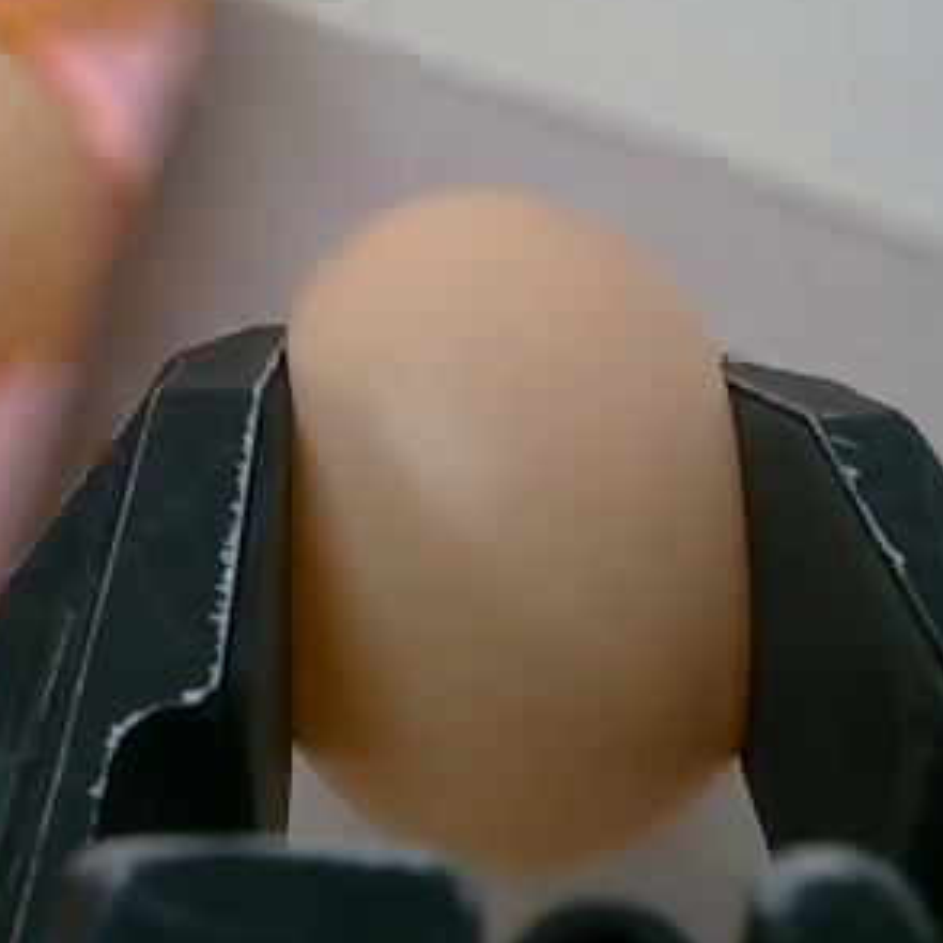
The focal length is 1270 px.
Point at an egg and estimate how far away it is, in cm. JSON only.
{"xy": [518, 469], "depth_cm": 7.8}
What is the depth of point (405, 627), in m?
0.079
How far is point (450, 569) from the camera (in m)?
0.078
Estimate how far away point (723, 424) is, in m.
0.085
